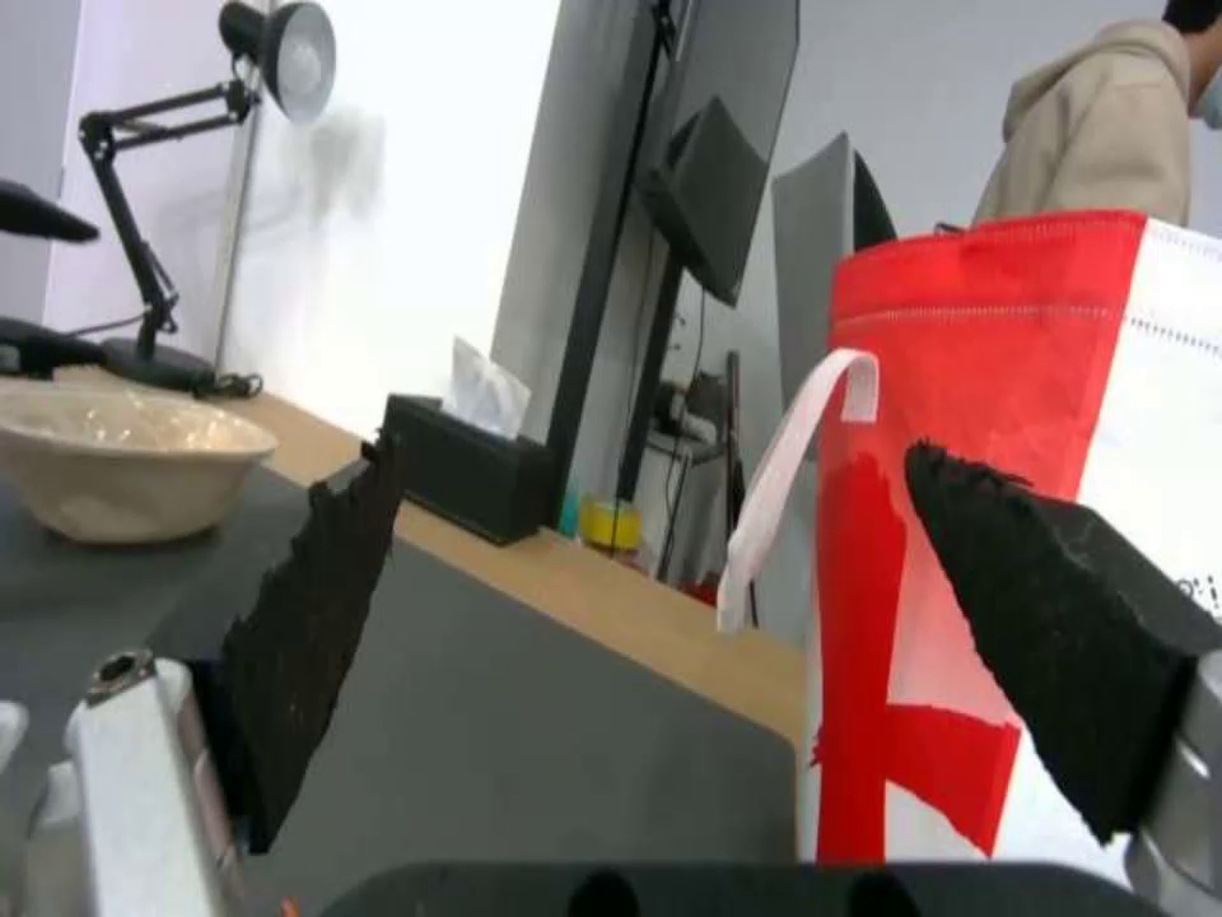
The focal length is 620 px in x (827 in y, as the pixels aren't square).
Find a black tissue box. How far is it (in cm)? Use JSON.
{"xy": [485, 482], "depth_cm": 78.4}
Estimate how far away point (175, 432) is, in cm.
57.0
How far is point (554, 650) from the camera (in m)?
0.583
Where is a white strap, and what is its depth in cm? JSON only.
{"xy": [774, 475], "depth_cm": 28.9}
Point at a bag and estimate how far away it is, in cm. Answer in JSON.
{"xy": [1045, 345], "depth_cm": 21.0}
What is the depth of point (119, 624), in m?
0.424
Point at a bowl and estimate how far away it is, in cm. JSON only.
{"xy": [112, 466], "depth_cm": 43.8}
